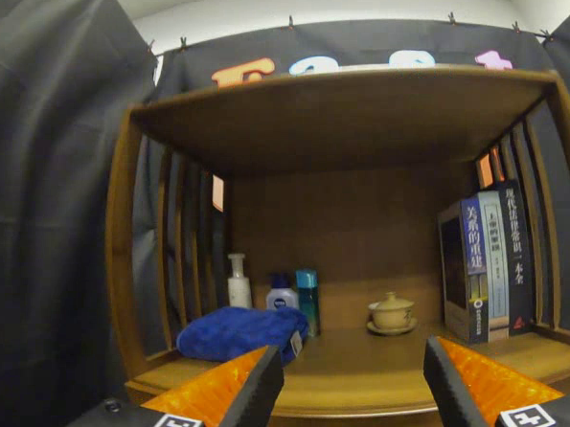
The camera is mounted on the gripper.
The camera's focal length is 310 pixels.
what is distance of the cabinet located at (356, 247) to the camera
about 25.5 in
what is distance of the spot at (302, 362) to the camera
about 16.5 in
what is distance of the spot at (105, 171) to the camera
about 41.0 in
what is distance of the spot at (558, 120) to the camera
about 10.8 in
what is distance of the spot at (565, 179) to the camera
about 34.3 in
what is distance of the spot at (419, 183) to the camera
about 25.2 in
